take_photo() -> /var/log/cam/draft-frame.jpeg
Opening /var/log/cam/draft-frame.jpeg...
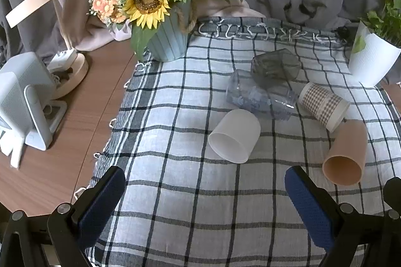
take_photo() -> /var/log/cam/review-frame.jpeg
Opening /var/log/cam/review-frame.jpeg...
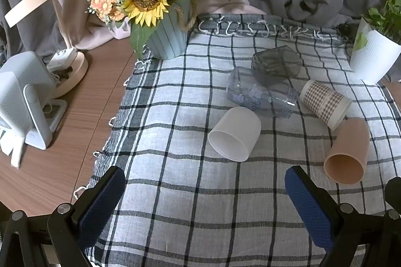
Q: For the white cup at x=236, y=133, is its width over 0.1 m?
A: No.
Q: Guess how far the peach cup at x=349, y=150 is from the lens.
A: About 0.224 m.
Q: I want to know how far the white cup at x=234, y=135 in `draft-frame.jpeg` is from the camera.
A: About 0.267 m.
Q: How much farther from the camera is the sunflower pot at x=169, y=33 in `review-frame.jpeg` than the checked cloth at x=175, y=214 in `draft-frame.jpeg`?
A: 0.147 m.
